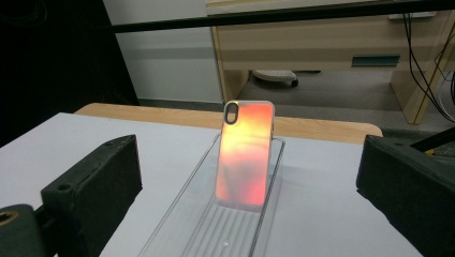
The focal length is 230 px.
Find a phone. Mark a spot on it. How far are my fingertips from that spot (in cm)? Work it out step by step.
Where the fingertips would meet: at (245, 141), depth ≈ 11.2 cm
Phone: at (247, 131), depth ≈ 32.5 cm
Forward = object depth − fingertip depth = 32.5 − 11.2 = 21.3 cm
Right of the fingertips ≈ 2.0 cm
Down from the fingertips ≈ -0.2 cm
Total distance = √(forward² + right² + down²) = √(21.3² + 2.0² + (-0.2)²) = 21.4 cm
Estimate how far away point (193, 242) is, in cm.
28.8
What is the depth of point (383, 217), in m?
0.281
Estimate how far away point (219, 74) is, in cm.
159.3
